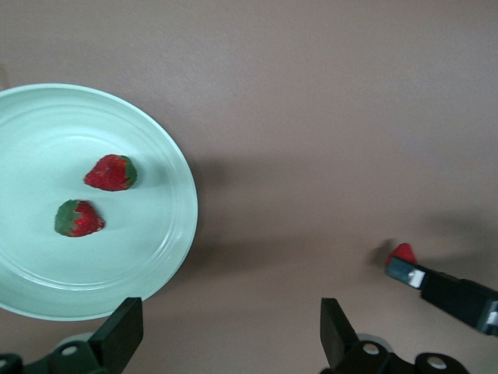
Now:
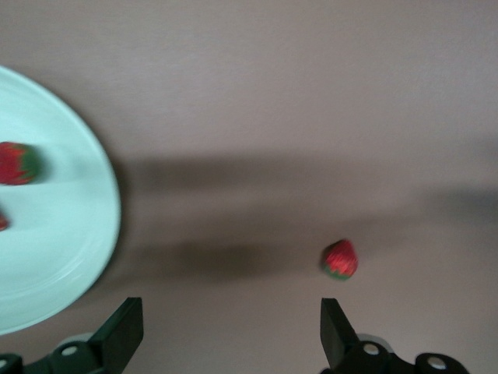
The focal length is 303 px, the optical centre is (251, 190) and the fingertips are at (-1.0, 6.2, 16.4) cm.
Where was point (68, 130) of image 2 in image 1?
[160, 142]
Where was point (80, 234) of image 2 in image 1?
[161, 232]
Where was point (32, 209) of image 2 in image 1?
[123, 212]
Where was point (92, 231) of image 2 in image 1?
[171, 229]
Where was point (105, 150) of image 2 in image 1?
[182, 158]
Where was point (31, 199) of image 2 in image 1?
[122, 203]
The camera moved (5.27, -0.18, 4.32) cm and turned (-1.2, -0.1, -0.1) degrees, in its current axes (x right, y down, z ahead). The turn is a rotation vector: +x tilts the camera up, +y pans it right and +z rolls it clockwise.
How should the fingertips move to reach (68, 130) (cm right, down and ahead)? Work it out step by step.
Match in image 1: (160, 142)
Lens distortion: small
With the camera's turn undone = (160, 142) rotated by (1.2, 0.1, 0.1) degrees = (160, 135)
Disparity in x = 160 - 68 = 92 px
Pixels from centre = 160 - 251 = -91 px
Depth = (focal length * move right - pixels from centre * move ahead) / disparity = (303 * 5.27 - (-91) * 4.32) / 92 = (1596.81 - (-393.12)) / 92 = 1989.93 / 92 = 21.6 cm
Right of the camera ~ -13.2 cm
Down from the camera ~ -4.3 cm
From the fingertips = (right, down, depth) - fingertips = (-13.2, -4.3, 21.6) - (-1.0, 6.2, 16.4) = (-12.2, -10.5, 5.2) cm
Is that point where the fingertips would close? no
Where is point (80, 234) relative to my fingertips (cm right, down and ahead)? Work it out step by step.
Match in image 1: (161, 232)
Lens distortion: small
With the camera's turn undone = (161, 232) rotated by (1.2, 0.1, 0.1) degrees = (162, 225)
Disparity in x = 162 - 80 = 82 px
Pixels from centre = 162 - 251 = -89 px
Depth = (focal length * move right - pixels from centre * move ahead) / disparity = (303 * 5.27 - (-89) * 4.32) / 82 = (1596.81 - (-384.48)) / 82 = 1981.29 / 82 = 24.2 cm
Right of the camera ~ -13.9 cm
Down from the camera ~ 3.5 cm
From the fingertips = (right, down, depth) - fingertips = (-13.9, 3.5, 24.2) - (-1.0, 6.2, 16.4) = (-12.9, -2.7, 7.8) cm
Is that point where the fingertips would close? no
